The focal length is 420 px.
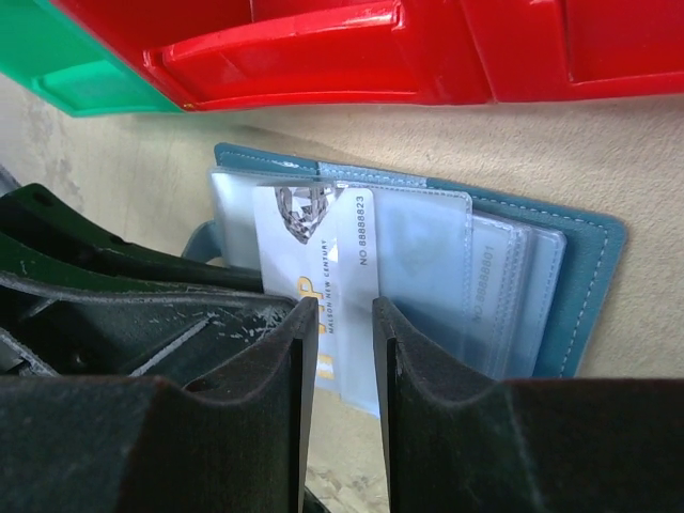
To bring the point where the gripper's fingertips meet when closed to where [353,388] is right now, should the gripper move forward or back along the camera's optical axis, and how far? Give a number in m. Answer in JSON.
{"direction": "forward", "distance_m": 0.027}

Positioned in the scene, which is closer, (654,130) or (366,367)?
(654,130)

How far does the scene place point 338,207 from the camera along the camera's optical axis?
147mm

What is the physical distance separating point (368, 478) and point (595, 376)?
0.417 feet

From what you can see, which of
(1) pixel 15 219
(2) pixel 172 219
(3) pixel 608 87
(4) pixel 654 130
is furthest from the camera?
(2) pixel 172 219

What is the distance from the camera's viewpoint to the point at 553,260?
4.34 inches

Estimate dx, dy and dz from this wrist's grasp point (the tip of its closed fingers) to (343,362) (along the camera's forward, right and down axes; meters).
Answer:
(0.024, -0.001, 0.026)

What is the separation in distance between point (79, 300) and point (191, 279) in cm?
4.4

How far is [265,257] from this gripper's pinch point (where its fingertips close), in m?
0.045

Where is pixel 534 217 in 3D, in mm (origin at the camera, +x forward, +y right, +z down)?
(118, 53, -13)

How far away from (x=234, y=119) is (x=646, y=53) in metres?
0.166

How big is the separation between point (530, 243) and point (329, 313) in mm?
83

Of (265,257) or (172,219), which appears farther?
(172,219)

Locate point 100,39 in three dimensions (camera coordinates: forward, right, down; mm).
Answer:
(129, -77, -70)

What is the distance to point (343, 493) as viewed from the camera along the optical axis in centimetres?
22.3

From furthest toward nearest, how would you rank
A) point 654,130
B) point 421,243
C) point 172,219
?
point 172,219 → point 421,243 → point 654,130

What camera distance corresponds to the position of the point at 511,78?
79 millimetres

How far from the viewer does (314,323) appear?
128mm

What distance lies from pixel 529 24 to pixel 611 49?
14mm

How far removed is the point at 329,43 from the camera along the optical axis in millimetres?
97

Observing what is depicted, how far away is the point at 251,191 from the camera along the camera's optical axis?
0.553 feet

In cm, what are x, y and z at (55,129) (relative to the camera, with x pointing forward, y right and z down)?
(34.4, -24.4, -11.0)

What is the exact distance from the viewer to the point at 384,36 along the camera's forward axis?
0.286 feet

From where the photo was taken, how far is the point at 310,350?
117 millimetres

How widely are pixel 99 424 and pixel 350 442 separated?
19.2 cm

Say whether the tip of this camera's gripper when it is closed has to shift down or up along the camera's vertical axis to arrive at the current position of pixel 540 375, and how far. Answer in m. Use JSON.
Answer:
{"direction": "down", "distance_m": 0.019}
